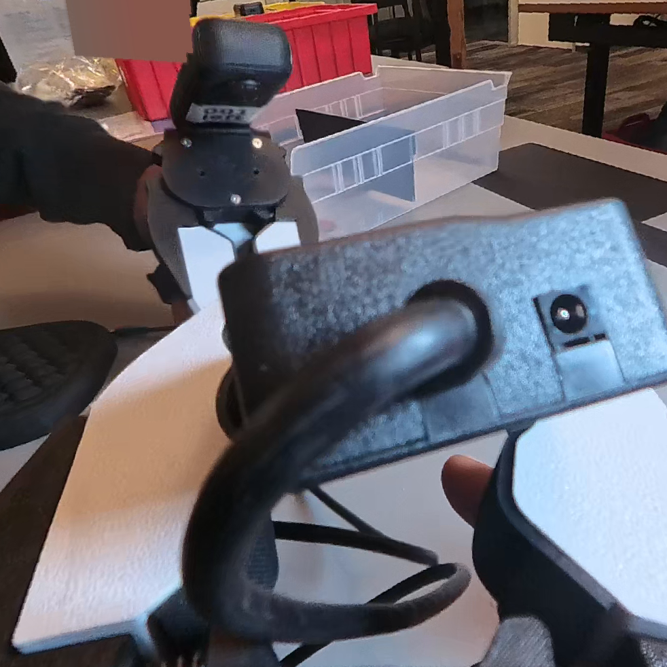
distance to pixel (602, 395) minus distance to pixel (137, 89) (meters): -0.791
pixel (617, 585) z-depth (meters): 0.062
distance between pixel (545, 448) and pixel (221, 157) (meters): 0.284
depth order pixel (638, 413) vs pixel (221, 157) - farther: pixel (221, 157)
